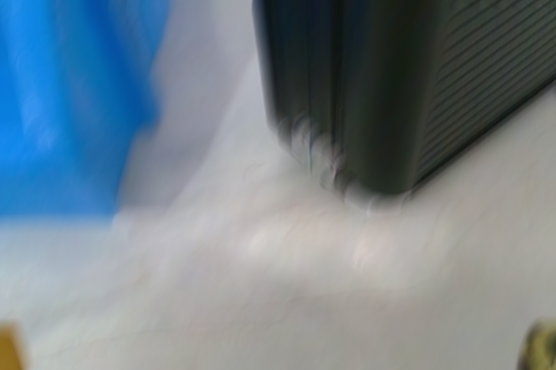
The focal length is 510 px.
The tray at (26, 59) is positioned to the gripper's left.
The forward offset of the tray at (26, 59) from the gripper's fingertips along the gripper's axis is 0.063 m.
